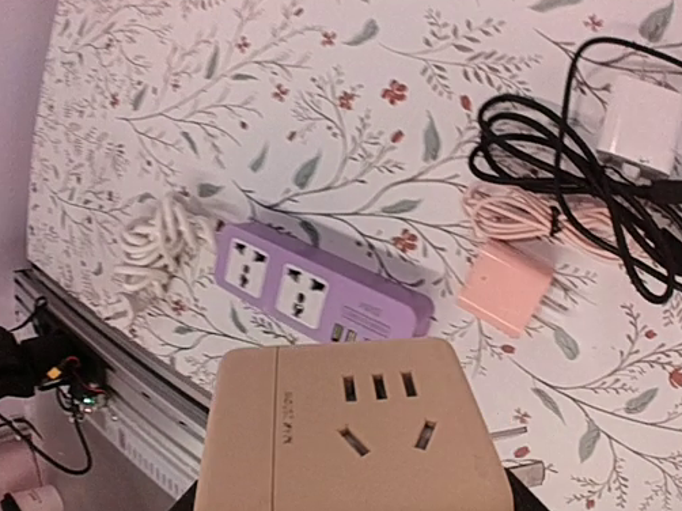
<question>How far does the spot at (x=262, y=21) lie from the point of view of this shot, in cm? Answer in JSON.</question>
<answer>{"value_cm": 33.4}</answer>
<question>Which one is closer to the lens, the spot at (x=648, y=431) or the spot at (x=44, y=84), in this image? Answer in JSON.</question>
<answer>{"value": "spot at (x=648, y=431)"}</answer>
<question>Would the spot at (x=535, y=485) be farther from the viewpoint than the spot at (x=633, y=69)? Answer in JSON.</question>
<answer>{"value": true}</answer>
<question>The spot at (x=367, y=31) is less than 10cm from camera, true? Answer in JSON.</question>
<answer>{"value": false}</answer>
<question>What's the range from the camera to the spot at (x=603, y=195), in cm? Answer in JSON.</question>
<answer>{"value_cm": 19.6}</answer>
